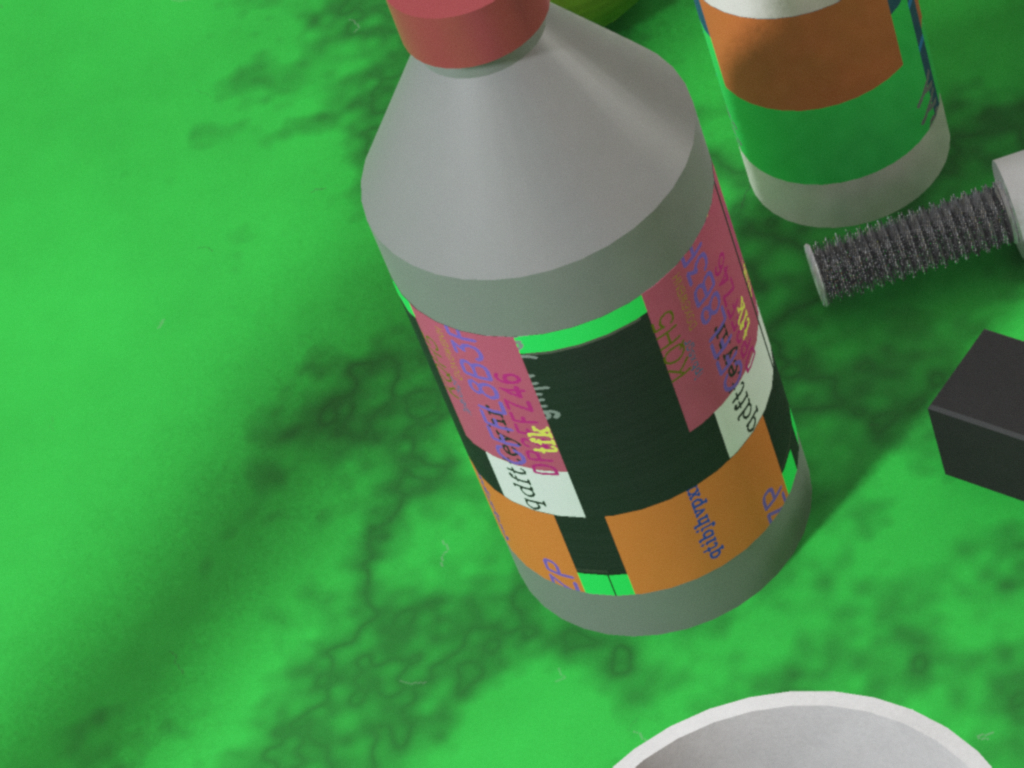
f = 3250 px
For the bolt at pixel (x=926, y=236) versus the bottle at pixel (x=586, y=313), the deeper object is the bolt.
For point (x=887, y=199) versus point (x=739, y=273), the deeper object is point (x=887, y=199).
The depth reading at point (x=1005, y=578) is 27 inches.
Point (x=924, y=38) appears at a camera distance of 30 inches.
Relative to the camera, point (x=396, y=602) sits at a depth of 29 inches.
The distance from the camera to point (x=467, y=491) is 30 inches.
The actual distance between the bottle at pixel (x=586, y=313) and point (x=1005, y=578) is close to 5 inches.
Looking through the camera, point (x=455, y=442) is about 30 inches away.
